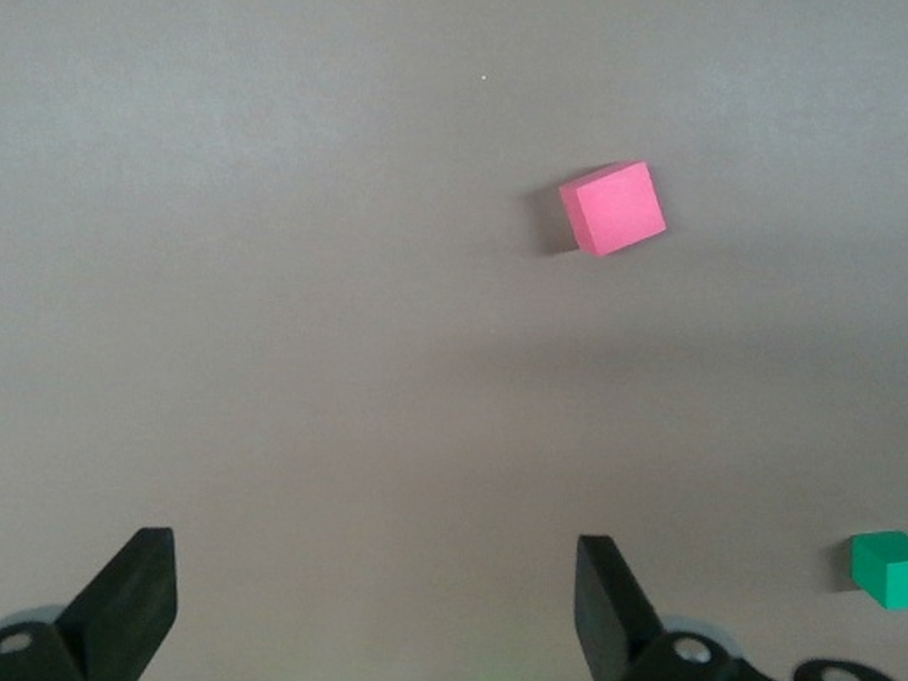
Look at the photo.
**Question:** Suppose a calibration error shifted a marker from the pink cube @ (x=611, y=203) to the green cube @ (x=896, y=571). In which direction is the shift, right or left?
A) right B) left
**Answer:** A)

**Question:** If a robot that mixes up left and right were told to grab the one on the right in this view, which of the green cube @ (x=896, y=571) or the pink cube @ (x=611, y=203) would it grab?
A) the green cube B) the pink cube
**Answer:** B)

